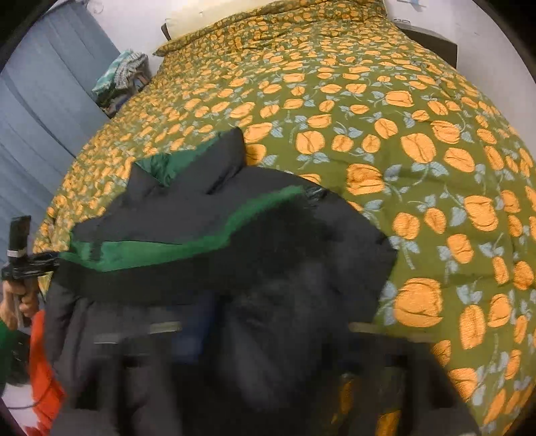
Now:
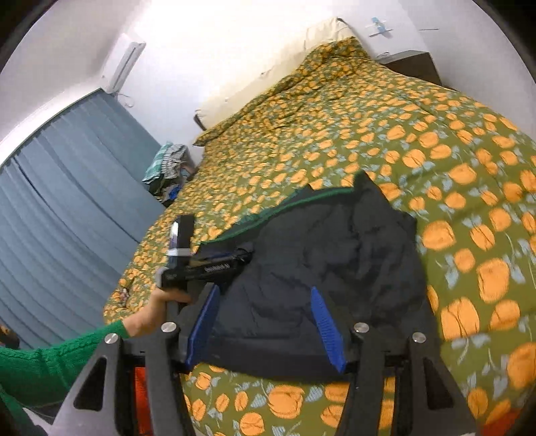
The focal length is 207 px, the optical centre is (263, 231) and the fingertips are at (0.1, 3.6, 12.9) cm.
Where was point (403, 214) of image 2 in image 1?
[378, 235]
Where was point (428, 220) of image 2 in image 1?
[414, 269]
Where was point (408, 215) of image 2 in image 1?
[386, 240]
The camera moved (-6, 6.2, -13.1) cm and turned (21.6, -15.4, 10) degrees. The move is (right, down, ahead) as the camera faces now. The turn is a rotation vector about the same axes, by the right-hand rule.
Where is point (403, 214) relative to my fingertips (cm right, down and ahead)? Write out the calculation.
Match in image 1: (378, 235)
Lens distortion: too large to triangulate
Estimated depth ~ 23.7 cm
Right of the camera ~ 19.3 cm
Down from the camera ~ -2.5 cm
From the fingertips = (right, down, depth) - fingertips = (19.3, -2.5, 23.7) - (0.1, 3.6, 12.9) = (19.2, -6.1, 10.8) cm
Between the fingers? no
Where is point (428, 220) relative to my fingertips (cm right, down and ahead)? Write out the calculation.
Match in image 1: (414, 269)
Lens distortion: too large to triangulate
Estimated depth ~ 21.7 cm
Right of the camera ~ 22.8 cm
Down from the camera ~ -1.6 cm
From the fingertips = (right, down, depth) - fingertips = (22.8, -1.6, 21.7) - (0.1, 3.6, 12.9) = (22.7, -5.2, 8.8) cm
Between the fingers? no
